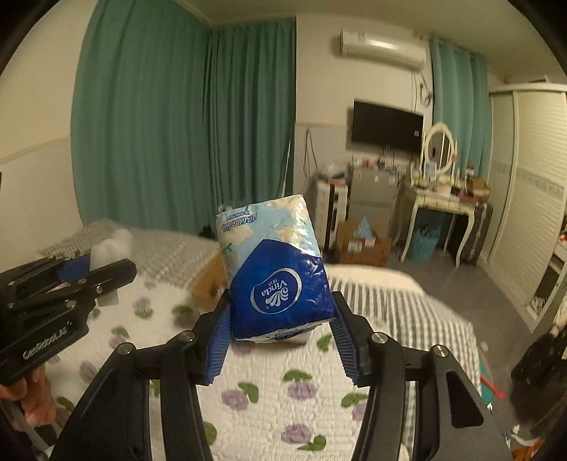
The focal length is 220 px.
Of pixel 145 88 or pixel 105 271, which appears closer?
pixel 105 271

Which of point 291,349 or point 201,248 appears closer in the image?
point 291,349

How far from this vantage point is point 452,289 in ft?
4.75

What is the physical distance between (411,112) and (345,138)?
753mm

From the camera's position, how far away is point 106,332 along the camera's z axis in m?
0.33

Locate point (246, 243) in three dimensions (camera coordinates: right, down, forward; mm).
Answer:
(-18, 3, 107)

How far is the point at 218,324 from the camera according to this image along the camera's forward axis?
81 millimetres

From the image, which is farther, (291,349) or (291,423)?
(291,349)

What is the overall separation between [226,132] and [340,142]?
116.6cm

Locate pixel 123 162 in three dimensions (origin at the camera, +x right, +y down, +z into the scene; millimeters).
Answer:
(-1013, -478, 1050)

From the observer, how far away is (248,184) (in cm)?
227.8

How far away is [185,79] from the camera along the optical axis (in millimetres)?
1431

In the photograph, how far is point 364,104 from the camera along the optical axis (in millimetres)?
1657

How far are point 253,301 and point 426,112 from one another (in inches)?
97.34

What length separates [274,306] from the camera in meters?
0.10

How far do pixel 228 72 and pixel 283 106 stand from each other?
73.0 centimetres

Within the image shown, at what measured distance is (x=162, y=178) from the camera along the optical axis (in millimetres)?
1464

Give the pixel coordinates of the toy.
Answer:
(112,248)
